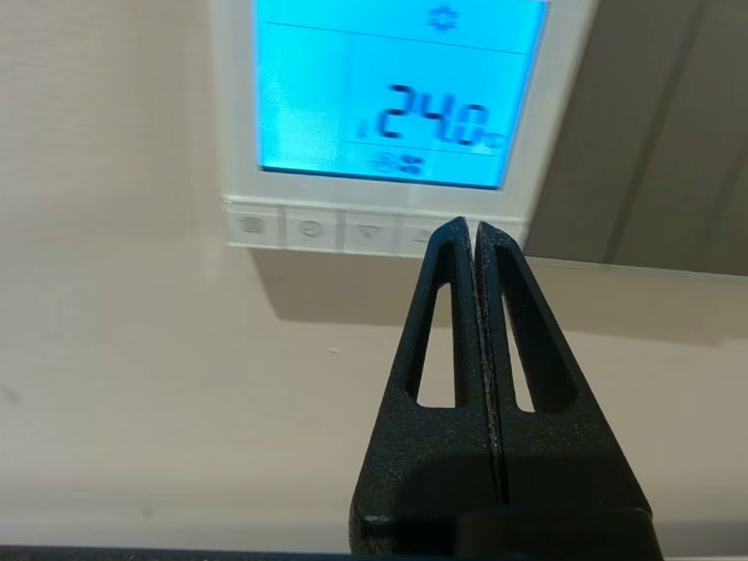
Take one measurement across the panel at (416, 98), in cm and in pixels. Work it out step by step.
Actual size ≈ 8.4 cm
Endpoints: (219, 98), (565, 98)
Size in pixels = 565 − 219 = 346 px
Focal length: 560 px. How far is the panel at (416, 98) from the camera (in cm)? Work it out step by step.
Distance = focal length × actual size / size in pixels = 560 × 8.4 / 346 = 13.6 cm
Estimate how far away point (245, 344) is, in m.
0.201
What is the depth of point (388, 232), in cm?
15.9
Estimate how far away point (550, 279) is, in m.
0.195
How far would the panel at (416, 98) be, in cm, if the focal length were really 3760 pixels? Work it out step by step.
Distance = focal length × actual size / size in pixels = 3760 × 8.4 / 346 = 91.3 cm
